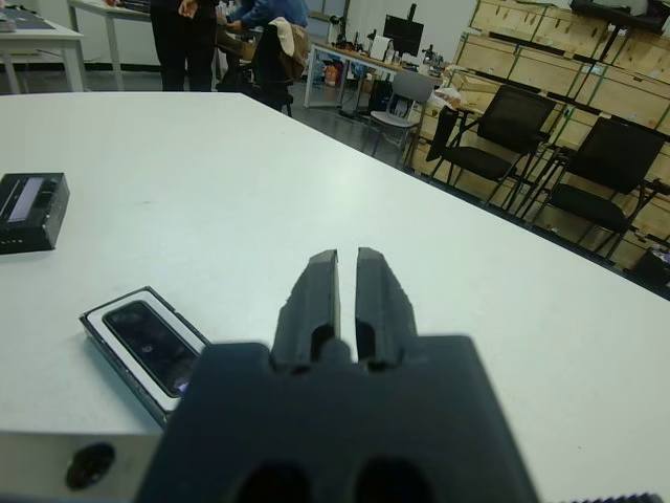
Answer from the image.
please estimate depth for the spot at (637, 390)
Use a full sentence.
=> The distance between the lens and the spot at (637, 390) is 307 mm.
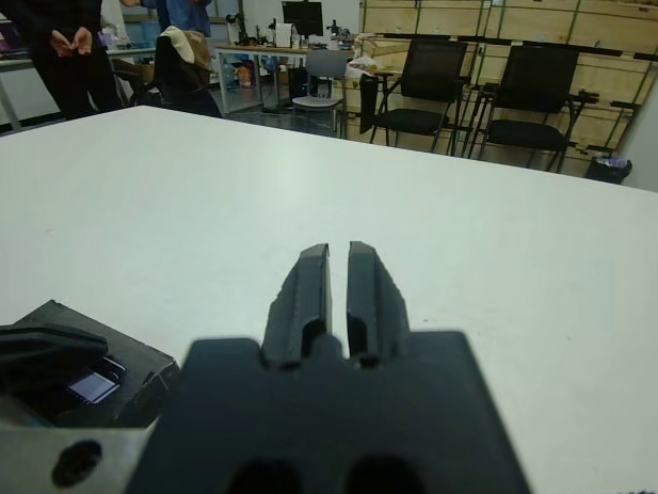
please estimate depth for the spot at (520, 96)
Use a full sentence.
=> The distance between the lens and the spot at (520, 96) is 2097 mm.
